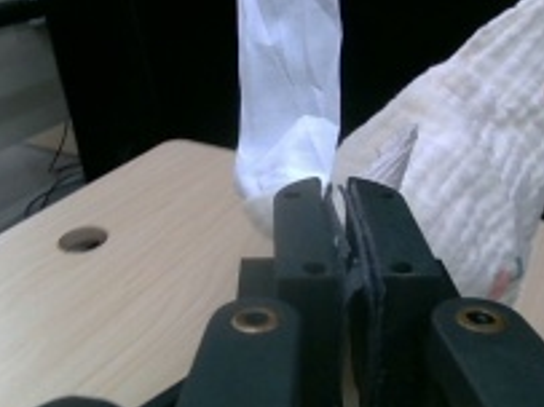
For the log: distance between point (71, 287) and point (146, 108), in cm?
85.0
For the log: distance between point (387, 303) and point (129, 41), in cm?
126.7
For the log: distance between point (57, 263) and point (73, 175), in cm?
157.2
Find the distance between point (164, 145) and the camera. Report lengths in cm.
78.0
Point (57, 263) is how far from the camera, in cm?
55.6
